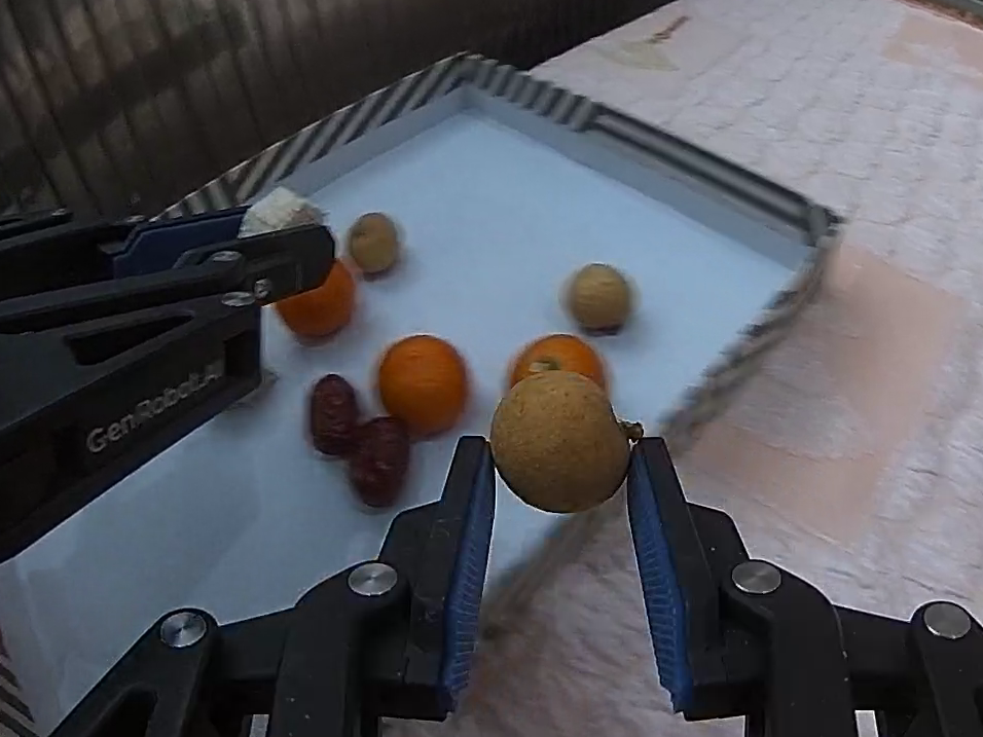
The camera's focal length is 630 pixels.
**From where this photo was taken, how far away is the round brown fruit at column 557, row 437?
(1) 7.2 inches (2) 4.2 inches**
(2)

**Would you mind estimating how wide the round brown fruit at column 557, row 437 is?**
0.9 inches

